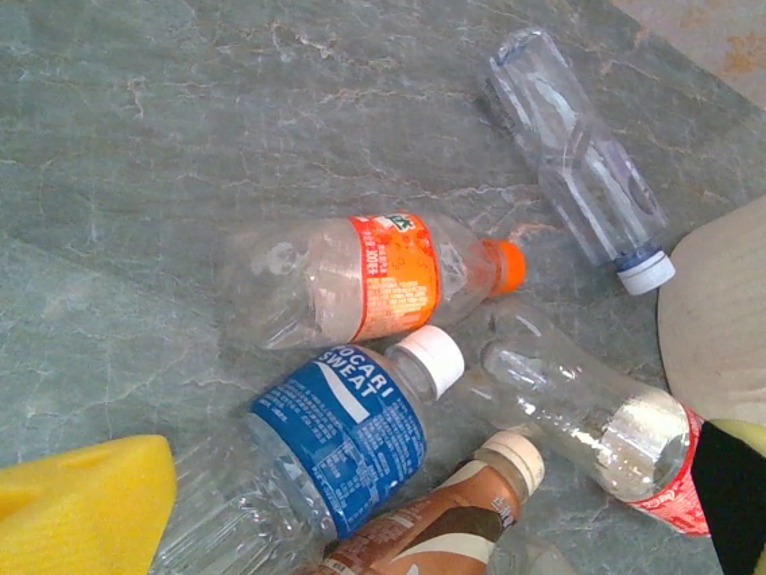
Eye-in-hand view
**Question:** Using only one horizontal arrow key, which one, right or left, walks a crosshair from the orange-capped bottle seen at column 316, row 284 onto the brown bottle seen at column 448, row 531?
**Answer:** right

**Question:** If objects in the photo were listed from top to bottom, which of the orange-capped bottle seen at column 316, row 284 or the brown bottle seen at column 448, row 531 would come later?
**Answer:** the brown bottle

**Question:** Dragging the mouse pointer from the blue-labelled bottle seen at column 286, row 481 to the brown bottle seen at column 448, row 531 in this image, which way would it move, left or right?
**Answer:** right

